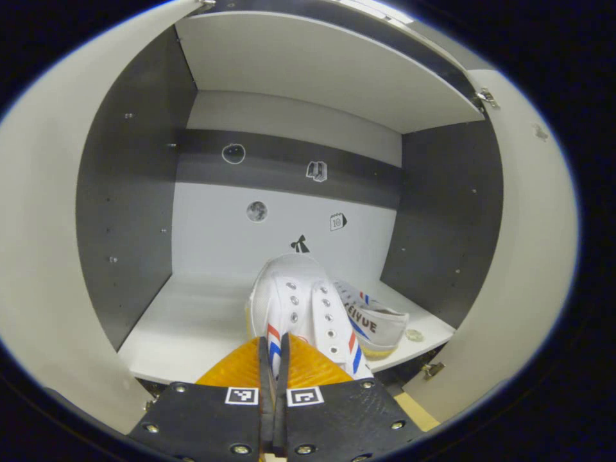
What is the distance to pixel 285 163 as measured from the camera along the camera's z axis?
50.2 cm

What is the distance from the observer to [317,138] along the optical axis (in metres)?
0.525

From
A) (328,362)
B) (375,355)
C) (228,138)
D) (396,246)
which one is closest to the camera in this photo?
(328,362)

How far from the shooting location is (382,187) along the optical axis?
630mm

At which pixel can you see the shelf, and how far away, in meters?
(183, 333), 0.255 meters

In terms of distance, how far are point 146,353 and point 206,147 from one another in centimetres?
50.8

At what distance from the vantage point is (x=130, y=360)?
0.146 metres

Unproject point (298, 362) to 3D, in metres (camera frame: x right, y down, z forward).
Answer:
(-0.001, 0.080, 0.089)

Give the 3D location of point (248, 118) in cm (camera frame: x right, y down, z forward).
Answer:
(-14.0, -33.7, 44.6)

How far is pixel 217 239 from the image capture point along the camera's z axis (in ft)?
1.614

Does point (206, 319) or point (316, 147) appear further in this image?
point (316, 147)

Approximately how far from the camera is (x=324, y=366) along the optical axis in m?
0.085

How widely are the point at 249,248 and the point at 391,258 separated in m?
0.472

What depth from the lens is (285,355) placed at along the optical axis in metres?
0.098

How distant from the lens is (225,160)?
0.447 m

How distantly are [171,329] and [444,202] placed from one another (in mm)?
719

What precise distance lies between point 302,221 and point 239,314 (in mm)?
318

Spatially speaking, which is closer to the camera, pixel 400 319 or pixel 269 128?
pixel 400 319
